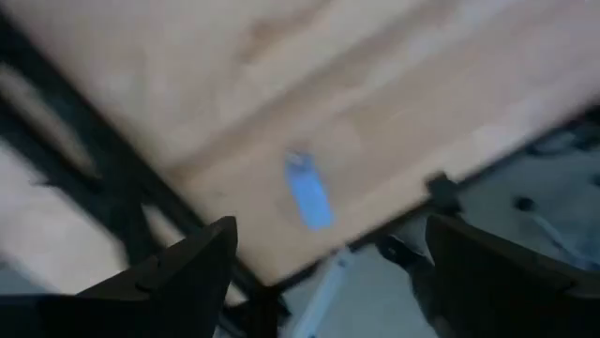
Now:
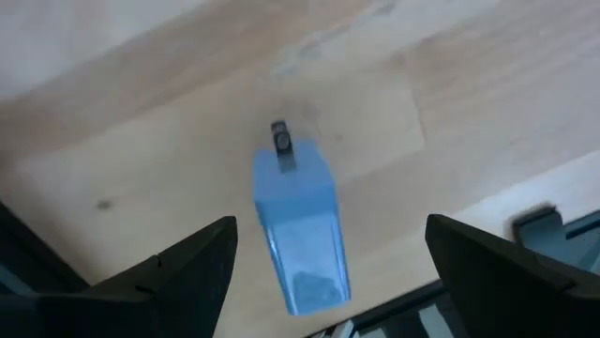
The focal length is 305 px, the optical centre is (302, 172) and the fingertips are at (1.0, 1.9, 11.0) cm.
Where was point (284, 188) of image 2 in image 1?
[299, 179]
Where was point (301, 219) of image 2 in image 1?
[307, 191]
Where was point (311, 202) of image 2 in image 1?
[311, 183]
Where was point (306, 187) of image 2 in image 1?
[308, 178]
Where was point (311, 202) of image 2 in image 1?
[311, 183]
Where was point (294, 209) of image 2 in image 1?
[304, 187]
